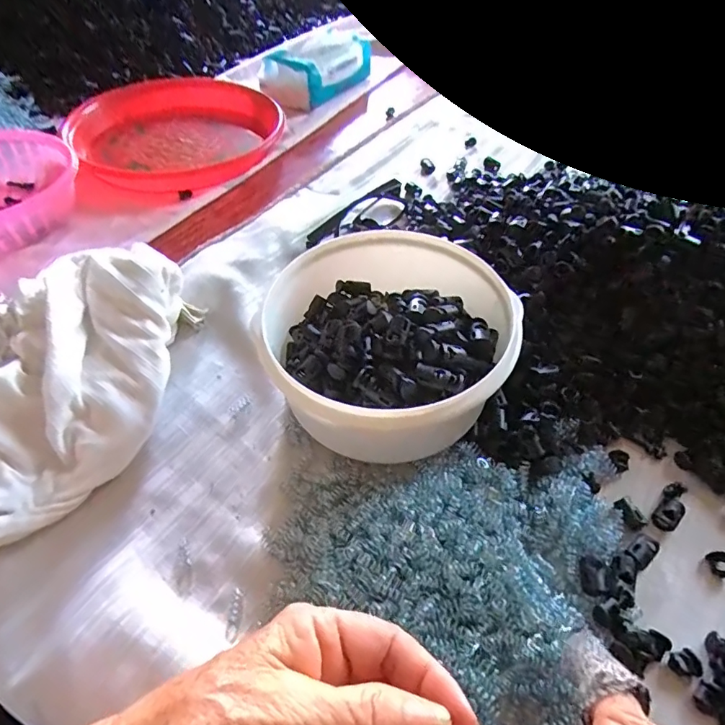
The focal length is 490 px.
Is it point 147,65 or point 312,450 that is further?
point 147,65

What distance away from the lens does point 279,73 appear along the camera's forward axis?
25.91 inches

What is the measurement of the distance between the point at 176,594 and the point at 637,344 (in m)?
0.346

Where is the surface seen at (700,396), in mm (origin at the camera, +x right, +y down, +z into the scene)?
(237, 23, 343)

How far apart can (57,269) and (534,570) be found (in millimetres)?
401

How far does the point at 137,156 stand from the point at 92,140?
71 mm

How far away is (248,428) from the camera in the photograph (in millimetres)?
350

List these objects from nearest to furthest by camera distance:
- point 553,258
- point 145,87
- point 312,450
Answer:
point 312,450 → point 553,258 → point 145,87

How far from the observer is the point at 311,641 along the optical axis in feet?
0.653

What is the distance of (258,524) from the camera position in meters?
0.304

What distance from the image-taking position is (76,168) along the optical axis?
1.652 feet

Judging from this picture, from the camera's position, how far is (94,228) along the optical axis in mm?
561

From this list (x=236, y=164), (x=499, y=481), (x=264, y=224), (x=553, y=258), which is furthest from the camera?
(x=236, y=164)

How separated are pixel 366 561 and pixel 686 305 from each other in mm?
286

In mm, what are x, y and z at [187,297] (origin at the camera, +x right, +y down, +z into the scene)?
(-149, -55, 417)

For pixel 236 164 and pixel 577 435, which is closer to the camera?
pixel 577 435

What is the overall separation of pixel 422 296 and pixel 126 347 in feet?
0.689

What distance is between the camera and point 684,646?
26.1 cm

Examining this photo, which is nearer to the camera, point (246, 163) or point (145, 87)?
point (246, 163)

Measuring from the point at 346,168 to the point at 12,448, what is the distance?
1.474ft

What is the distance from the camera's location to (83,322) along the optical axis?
1.149 ft

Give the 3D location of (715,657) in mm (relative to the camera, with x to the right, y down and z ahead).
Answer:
(186, 156, 259)

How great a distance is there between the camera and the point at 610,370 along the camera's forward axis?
356mm
